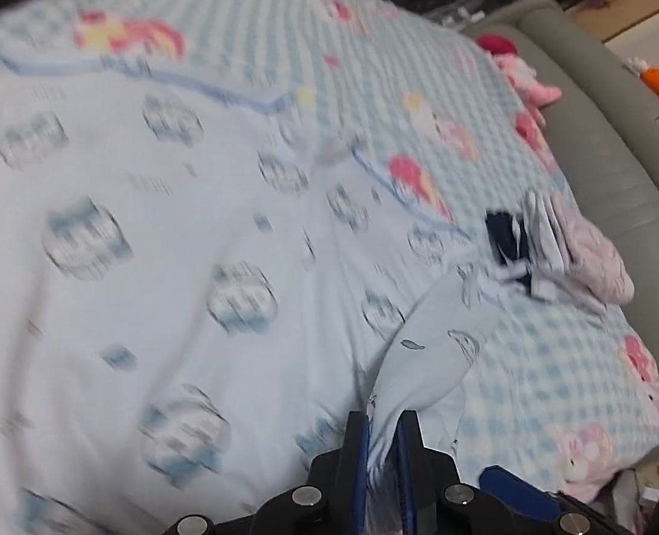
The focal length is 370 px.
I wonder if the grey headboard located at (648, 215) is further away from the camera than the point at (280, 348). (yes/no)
Yes
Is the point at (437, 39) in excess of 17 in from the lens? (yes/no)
Yes
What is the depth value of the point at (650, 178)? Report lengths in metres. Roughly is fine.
Around 0.70 m
